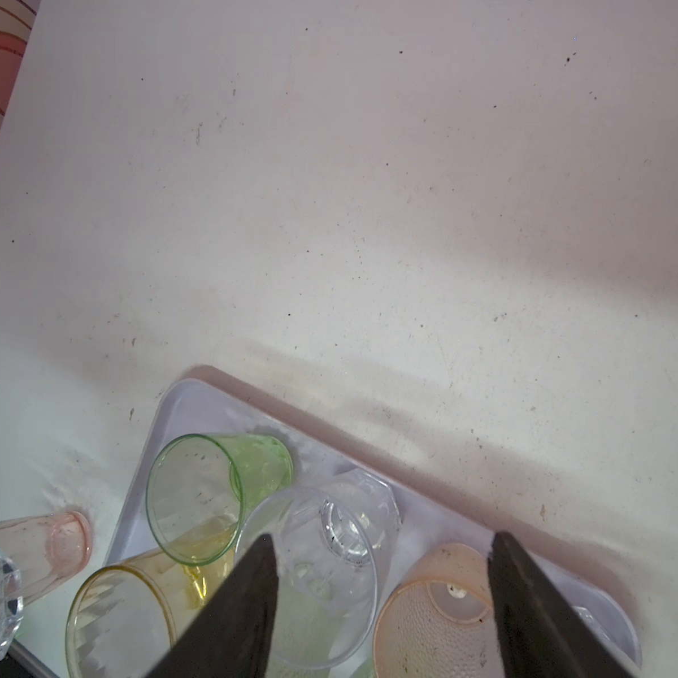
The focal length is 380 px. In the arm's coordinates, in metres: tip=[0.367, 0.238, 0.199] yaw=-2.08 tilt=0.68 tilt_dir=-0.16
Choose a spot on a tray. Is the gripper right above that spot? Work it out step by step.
Tray: at (197, 408)
Spot straight below the gripper: (452, 460)
Error right in the picture ≈ -0.223 m
Error up in the picture ≈ 0.034 m
Picture right, in the arm's axes = (cos(yaw), sin(yaw)) = (cos(-2.08), sin(-2.08)) = (-0.487, -0.873)
Picture up, in the arm's axes = (-sin(yaw), cos(yaw)) = (0.873, -0.487)
Move = error right × picture right + error up × picture up = -0.223 × (-0.487, -0.873) + 0.034 × (0.873, -0.487) = (0.138, 0.178) m
Target = tip + move = (0.367, 0.238) + (0.138, 0.178) = (0.505, 0.416) m
Length of the move = √(0.138² + 0.178²) = 0.225 m
Lined up (within 0.02 m)? 0.225 ≥ 0.02, so no
